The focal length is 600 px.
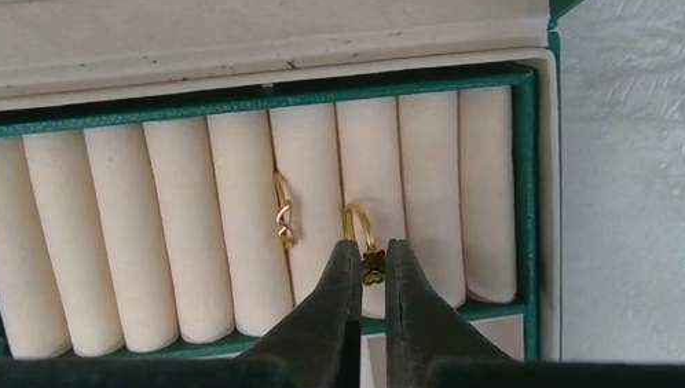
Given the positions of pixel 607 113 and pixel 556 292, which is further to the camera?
pixel 607 113

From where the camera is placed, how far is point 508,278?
16.6 centimetres

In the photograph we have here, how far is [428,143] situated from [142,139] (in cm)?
7.2

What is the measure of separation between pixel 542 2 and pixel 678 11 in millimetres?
95

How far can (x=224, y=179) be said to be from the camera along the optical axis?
155 millimetres

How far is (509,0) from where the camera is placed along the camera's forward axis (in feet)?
0.467

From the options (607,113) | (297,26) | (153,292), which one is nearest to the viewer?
(297,26)

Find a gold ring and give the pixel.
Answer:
(354, 220)

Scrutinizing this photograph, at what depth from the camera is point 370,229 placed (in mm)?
159

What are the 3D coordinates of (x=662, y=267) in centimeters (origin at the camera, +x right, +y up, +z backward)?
(12.8, -2.9, -22.9)

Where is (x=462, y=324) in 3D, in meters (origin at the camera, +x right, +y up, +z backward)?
(0.019, -0.020, -0.092)

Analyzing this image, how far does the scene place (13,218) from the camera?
15.6 centimetres

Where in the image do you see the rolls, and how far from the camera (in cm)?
(117, 237), 15.8 cm

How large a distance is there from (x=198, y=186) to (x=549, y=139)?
9.0 cm

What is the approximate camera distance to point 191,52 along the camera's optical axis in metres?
0.143

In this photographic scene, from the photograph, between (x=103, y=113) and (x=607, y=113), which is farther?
(x=607, y=113)

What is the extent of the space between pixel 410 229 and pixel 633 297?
125mm

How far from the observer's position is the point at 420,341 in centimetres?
8.4

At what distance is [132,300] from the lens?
16.3cm
